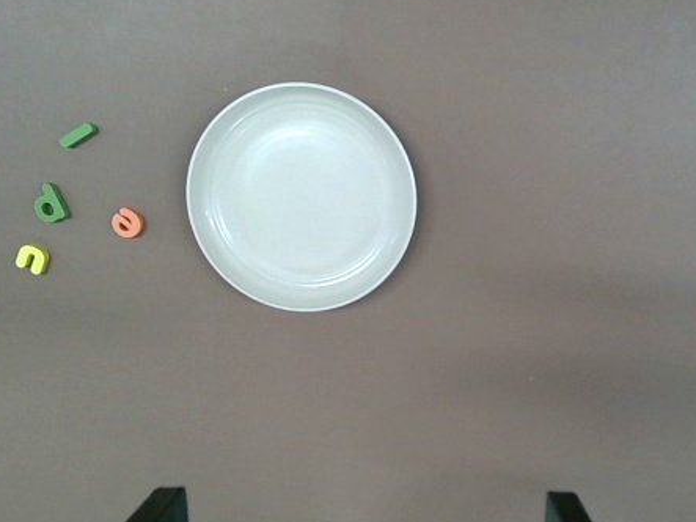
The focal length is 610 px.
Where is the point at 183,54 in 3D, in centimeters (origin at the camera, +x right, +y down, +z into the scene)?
(-13.9, -17.6, 54.2)

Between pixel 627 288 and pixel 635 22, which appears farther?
pixel 627 288

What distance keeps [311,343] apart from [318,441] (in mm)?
105

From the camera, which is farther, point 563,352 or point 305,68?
point 563,352

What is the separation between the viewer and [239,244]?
0.570m

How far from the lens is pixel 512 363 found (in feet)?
1.907

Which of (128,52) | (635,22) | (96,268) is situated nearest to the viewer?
(635,22)

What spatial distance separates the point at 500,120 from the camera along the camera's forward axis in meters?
0.533

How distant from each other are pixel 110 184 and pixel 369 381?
11.82 inches

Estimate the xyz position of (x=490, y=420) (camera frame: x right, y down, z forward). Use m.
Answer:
(0.144, 0.161, 0.596)

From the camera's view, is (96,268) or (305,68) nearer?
(305,68)

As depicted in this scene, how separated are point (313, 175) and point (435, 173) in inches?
4.32

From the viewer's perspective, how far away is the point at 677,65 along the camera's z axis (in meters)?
0.510

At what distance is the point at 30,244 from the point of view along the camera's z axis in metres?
0.591

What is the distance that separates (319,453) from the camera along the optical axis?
24.37 inches

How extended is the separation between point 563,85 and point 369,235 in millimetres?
216

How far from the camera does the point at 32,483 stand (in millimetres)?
652

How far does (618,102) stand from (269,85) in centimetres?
30.3

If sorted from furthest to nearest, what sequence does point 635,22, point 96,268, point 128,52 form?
point 96,268
point 128,52
point 635,22

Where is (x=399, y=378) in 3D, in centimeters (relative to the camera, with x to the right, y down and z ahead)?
(5.2, 11.5, 59.4)

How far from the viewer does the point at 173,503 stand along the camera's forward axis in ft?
0.469

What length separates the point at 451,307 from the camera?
574 millimetres

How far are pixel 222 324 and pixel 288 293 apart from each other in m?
0.076
